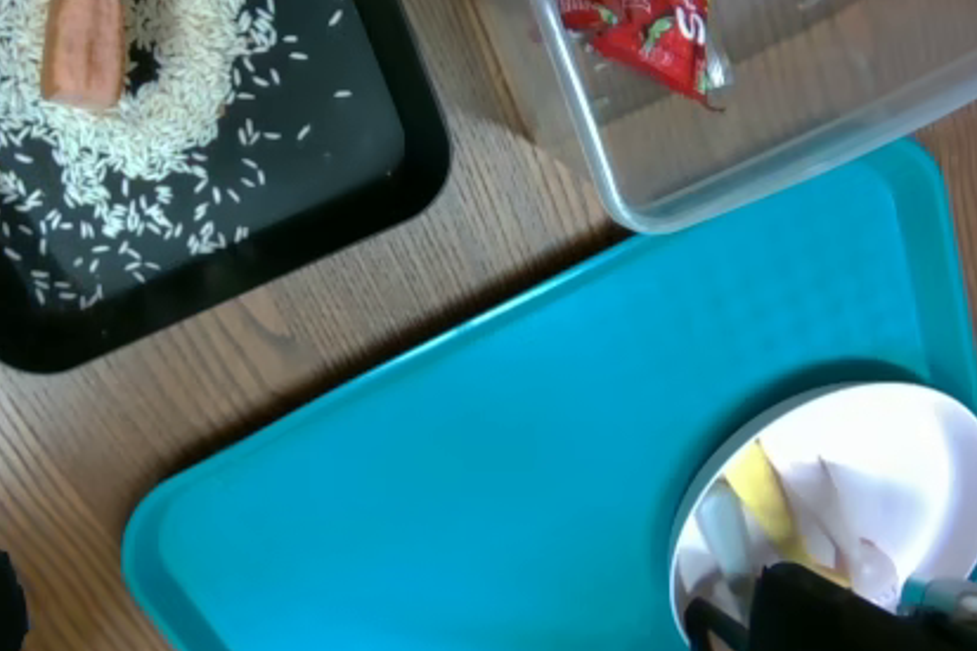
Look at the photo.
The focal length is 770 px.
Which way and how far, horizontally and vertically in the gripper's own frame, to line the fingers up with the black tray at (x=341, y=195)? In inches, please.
Move 0.8 in left and 0.8 in down.
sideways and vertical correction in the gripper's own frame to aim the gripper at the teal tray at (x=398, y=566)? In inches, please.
Move the gripper 0.2 in right and 8.2 in down.
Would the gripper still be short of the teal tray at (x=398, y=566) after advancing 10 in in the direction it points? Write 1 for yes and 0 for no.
0
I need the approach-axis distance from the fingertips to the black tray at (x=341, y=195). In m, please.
0.234 m or so.
